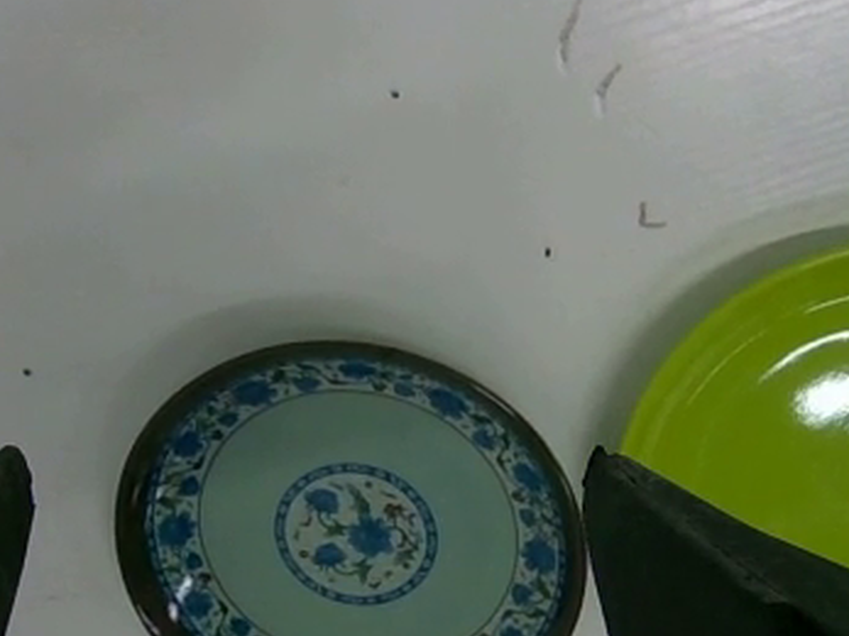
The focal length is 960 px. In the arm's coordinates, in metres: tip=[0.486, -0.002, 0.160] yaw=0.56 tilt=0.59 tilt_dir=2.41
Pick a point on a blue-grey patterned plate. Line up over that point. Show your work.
Blue-grey patterned plate: pixel (353, 541)
Going straight down, the gripper lands at: (409, 272)
Offset right in the image ~ -0.017 m
Offset up in the image ~ -0.092 m
Image right, in the arm's axes = (cos(yaw), sin(yaw)) = (cos(0.56), sin(0.56)) = (0.847, 0.531)
Image up, in the arm's axes = (-sin(yaw), cos(yaw)) = (-0.531, 0.847)
Move = offset right * image right + offset up * image up = -0.017 * (0.847, 0.531) + (-0.092) * (-0.531, 0.847) = (0.034, -0.087) m
Goal = tip + move = (0.486, -0.002) + (0.034, -0.087) = (0.520, -0.089) m
Length of the move = sqrt(0.034**2 + (-0.087)**2) = 0.093 m
Lined up before the move (within 0.02 m)? 0.093 >= 0.02, so no
